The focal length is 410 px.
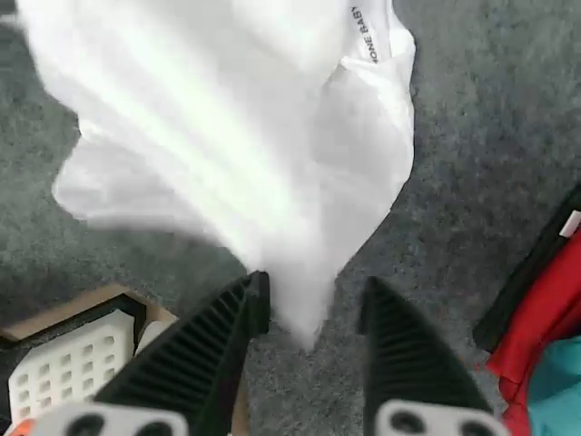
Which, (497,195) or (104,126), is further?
(497,195)

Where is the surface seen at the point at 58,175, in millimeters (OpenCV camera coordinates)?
(-107, -19, 183)

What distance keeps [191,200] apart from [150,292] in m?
0.051

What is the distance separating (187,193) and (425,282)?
132 millimetres

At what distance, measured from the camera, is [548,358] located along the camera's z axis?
0.593ft

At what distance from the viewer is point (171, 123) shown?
18.0 cm

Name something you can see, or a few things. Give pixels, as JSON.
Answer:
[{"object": "white shirt", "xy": [228, 119]}]

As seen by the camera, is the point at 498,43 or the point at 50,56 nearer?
the point at 50,56

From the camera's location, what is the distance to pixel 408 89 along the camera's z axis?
18.8 cm

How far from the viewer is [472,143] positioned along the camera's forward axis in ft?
0.669

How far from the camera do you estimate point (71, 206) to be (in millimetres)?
187

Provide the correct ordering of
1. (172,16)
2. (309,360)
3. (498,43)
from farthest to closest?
(309,360) > (498,43) > (172,16)

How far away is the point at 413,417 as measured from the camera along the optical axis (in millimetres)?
74

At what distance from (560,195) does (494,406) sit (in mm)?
131

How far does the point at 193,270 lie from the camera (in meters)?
0.201

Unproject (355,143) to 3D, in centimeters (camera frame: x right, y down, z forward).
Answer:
(2.5, -3.4, 18.3)

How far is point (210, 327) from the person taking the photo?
0.337 feet

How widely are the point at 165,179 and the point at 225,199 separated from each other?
28 millimetres
